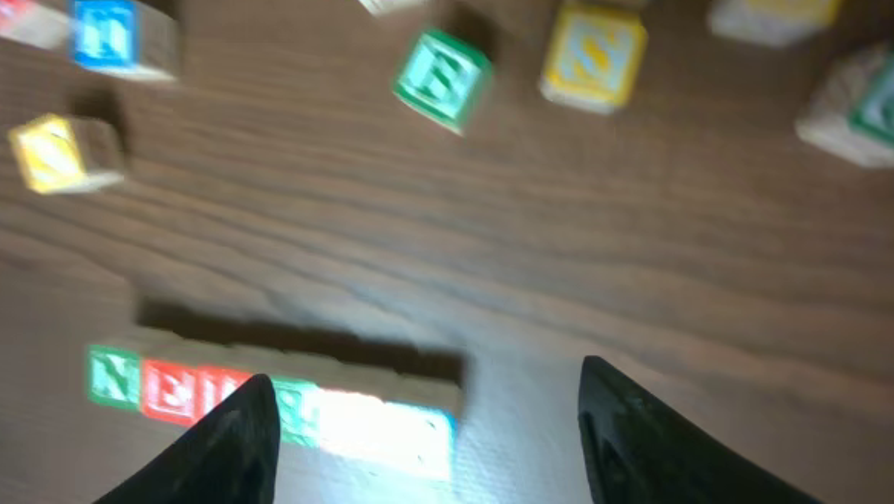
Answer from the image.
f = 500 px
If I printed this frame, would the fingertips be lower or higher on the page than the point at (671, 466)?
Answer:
Higher.
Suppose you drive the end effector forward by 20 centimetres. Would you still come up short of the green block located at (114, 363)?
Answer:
No.
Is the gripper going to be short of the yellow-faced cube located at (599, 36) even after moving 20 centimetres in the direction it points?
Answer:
No.
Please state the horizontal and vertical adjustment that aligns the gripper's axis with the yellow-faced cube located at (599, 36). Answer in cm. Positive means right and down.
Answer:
+6.9, -5.9
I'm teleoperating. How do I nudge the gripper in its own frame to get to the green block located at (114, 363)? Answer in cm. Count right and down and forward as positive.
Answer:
-14.7, +9.0, +11.8
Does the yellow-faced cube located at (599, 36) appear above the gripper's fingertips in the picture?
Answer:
Yes.
